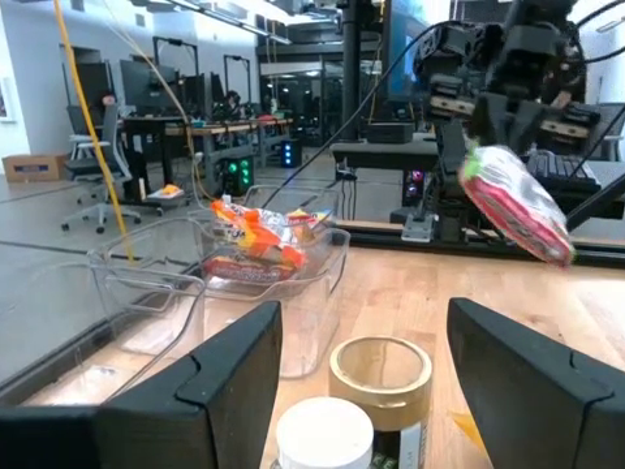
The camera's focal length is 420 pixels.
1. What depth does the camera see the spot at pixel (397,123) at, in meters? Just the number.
1.201
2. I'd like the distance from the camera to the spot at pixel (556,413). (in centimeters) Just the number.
6.2
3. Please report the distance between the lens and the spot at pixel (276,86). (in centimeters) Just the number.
498.8
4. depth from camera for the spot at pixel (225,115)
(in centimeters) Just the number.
493.6
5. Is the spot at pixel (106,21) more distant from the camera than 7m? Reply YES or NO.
NO
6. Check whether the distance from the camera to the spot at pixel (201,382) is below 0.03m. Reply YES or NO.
NO
